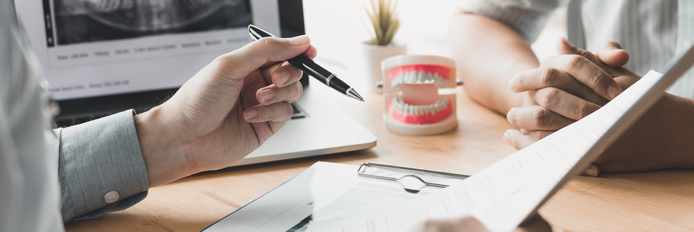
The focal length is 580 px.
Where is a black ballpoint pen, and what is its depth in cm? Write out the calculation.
Position in the image: (311, 67)
Edge pixels: (248, 27), (362, 101)
Apparent span = √((362 − 248)² + (101 − 27)²) = 136 px
True span ≈ 11.7 cm
Distance from the camera = focal length × true span ÷ apparent span = 580 × 11.7 ÷ 136 = 49.9 cm
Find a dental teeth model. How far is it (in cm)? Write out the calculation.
Position in the image: (419, 94)
Edge pixels: (411, 55), (427, 135)
Apparent span = √((427 − 411)² + (135 − 55)²) = 82 px
True span ≈ 9.2 cm
Distance from the camera = focal length × true span ÷ apparent span = 580 × 9.2 ÷ 82 = 65.1 cm
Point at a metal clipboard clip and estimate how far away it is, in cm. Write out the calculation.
Position in the image: (408, 171)
Edge pixels: (357, 170), (469, 176)
Apparent span = √((469 − 357)² + (176 − 170)²) = 112 px
True span ≈ 9.9 cm
Distance from the camera = focal length × true span ÷ apparent span = 580 × 9.9 ÷ 112 = 51.3 cm
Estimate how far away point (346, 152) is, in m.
0.59
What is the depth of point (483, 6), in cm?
81.8
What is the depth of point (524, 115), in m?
0.55
